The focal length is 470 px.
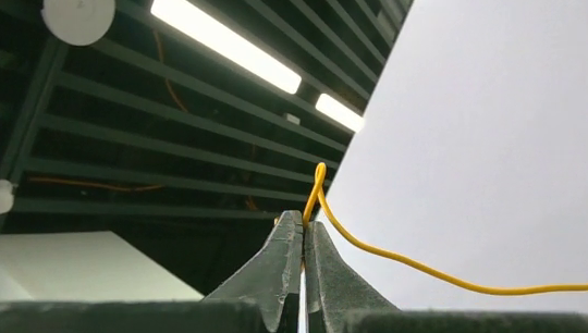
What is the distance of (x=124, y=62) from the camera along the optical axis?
5.524ft

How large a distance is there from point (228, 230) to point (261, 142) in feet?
1.778

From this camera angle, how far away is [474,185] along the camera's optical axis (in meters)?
0.720

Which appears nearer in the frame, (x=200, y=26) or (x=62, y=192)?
(x=62, y=192)

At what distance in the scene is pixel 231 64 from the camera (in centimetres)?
212.9

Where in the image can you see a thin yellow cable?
[489,290]

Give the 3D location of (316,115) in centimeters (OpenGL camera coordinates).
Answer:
(14.1, 31.9, -297.1)

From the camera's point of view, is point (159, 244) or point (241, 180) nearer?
point (159, 244)

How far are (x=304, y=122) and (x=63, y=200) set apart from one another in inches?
61.12

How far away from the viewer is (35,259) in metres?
1.423

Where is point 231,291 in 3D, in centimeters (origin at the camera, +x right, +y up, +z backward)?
(-1.1, -2.3, -8.5)

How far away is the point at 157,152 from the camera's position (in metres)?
2.035

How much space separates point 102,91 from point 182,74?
37.1cm

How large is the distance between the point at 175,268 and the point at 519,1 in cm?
208.3

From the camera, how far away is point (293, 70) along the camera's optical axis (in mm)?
2535

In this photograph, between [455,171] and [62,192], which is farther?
[62,192]

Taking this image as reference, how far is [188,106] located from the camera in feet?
6.776

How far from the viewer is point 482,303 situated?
0.693 metres
